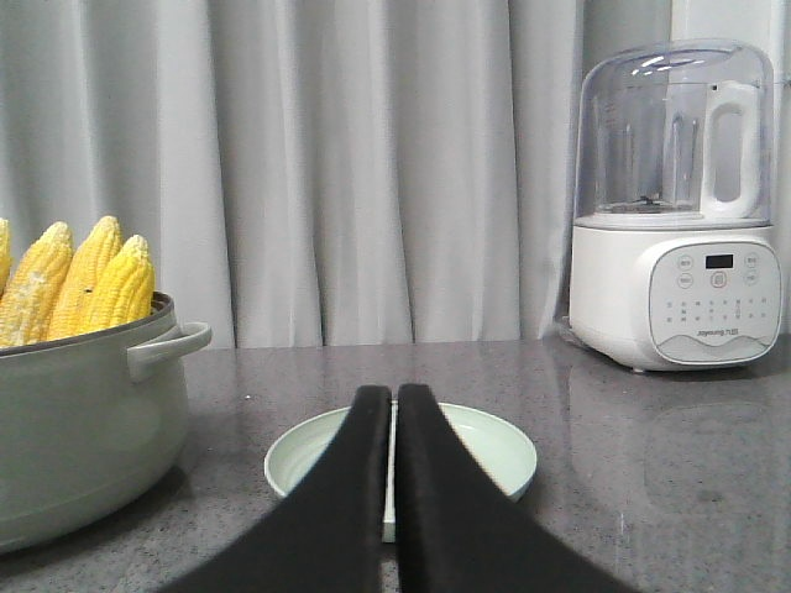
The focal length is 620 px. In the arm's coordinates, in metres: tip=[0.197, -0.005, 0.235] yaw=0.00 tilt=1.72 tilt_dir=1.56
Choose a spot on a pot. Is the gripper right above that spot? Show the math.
Pot: pixel (92, 402)
Going straight down, the gripper lands: below the picture
Gap right in the picture ≈ -0.189 m
Gap up in the picture ≈ 0.252 m
Picture right, in the arm's axes = (cos(yaw), sin(yaw)) = (cos(0.00), sin(0.00)) = (1.000, 0.000)
Picture up, in the arm's axes = (-sin(yaw), cos(yaw)) = (0.000, 1.000)
Move = gap right × picture right + gap up × picture up = -0.189 × (1.000, 0.000) + 0.252 × (0.000, 1.000) = (-0.189, 0.252) m
Goal = tip + move = (0.197, -0.005) + (-0.189, 0.252) = (0.008, 0.247) m
Distance to move = √((-0.189)² + 0.252²) = 0.315 m
Lined up (within 0.02 m)? 0.315 ≥ 0.02, so no
